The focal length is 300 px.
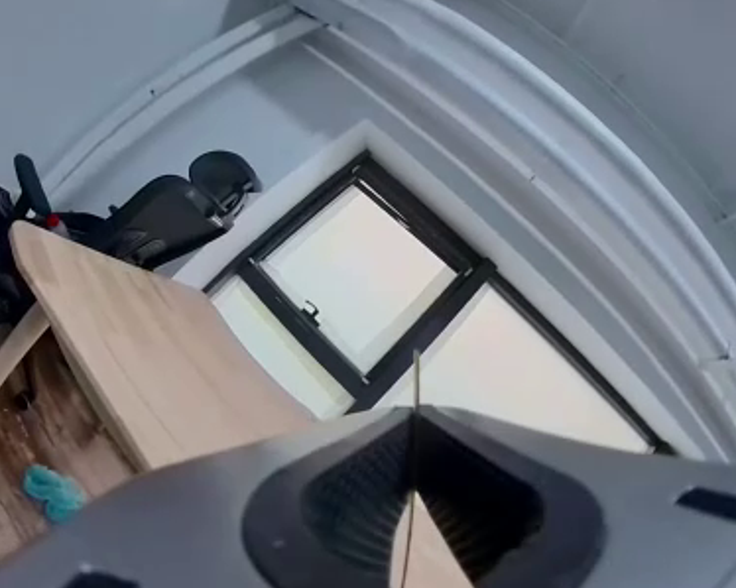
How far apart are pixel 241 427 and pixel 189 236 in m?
0.742

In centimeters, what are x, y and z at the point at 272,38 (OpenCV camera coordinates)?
(-50.4, -121.8, 112.5)

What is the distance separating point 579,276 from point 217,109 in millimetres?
1920

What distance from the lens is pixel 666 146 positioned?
3.813 feet

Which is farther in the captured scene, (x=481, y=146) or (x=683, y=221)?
(x=481, y=146)

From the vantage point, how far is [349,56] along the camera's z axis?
127.6cm

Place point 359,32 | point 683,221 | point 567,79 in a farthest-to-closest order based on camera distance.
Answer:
point 567,79, point 359,32, point 683,221

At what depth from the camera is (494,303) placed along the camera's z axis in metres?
1.452

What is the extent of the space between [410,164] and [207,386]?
1181mm

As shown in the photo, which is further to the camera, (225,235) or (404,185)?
(404,185)

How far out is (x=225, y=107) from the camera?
1.254 m

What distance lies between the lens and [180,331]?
691 mm

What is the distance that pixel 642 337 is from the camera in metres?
1.093

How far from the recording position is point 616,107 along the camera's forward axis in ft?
3.877

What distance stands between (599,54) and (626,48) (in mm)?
178

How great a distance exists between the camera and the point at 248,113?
1.249m

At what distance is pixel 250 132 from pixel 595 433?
2.372 m

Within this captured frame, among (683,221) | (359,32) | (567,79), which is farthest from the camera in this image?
(567,79)

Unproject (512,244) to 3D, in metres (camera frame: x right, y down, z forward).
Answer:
(0.617, -0.205, 1.164)

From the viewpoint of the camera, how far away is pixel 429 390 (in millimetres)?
1377

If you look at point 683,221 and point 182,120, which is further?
point 182,120

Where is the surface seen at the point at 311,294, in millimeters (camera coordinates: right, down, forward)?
(-273, 2, 1446)

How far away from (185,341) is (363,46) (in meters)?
1.444
